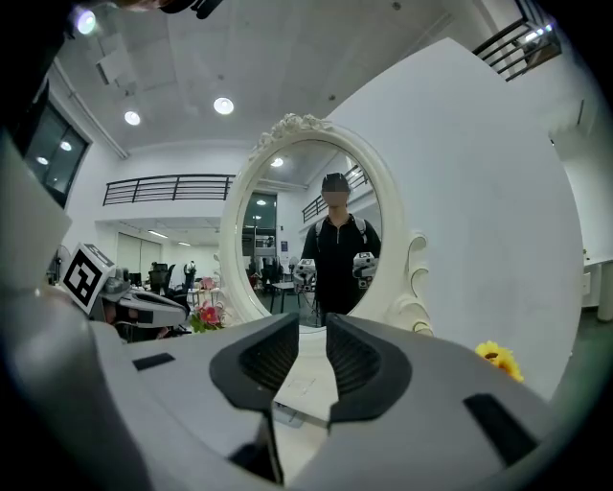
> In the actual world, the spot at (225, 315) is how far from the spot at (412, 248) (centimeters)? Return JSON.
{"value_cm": 55.1}
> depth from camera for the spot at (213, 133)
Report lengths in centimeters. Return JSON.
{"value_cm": 337.6}
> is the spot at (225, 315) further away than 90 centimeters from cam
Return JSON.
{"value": false}
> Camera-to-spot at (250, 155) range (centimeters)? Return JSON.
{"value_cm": 44.2}
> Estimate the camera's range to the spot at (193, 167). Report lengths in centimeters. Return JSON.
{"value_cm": 336.3}
